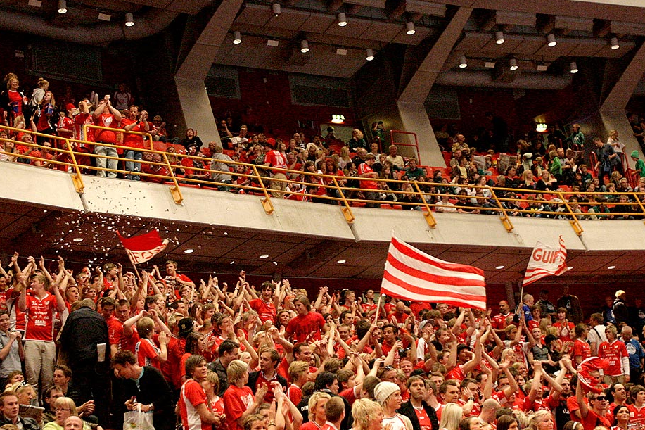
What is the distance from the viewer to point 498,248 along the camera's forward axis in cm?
2098

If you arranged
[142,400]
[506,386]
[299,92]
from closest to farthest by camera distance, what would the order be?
[142,400], [506,386], [299,92]

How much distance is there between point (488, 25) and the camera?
24.5 m

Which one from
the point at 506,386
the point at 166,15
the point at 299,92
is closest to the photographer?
the point at 506,386

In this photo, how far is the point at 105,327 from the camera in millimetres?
9966

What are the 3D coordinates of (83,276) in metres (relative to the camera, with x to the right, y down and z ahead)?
(-3.02, 0.78, 12.53)

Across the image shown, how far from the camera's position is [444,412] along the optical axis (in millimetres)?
8504

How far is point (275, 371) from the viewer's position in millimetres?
9353

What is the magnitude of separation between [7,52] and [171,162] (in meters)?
6.20

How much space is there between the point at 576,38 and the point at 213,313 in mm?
17211

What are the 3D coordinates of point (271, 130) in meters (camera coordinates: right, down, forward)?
(-1.35, -2.21, 26.06)

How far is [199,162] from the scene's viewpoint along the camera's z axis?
20141mm

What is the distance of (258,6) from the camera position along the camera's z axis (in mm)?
22439

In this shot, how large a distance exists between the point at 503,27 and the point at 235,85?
275 inches

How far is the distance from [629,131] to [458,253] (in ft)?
30.3

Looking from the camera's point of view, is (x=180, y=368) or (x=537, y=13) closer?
(x=180, y=368)

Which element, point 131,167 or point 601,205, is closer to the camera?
point 131,167

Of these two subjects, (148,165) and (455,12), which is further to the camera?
(455,12)

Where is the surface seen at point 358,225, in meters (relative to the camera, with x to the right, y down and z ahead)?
(0.71, 0.21, 19.61)

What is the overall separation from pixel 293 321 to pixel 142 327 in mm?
2599

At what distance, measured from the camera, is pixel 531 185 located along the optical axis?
2280cm

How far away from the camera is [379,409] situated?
7.96 m

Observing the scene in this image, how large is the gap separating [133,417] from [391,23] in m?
16.8
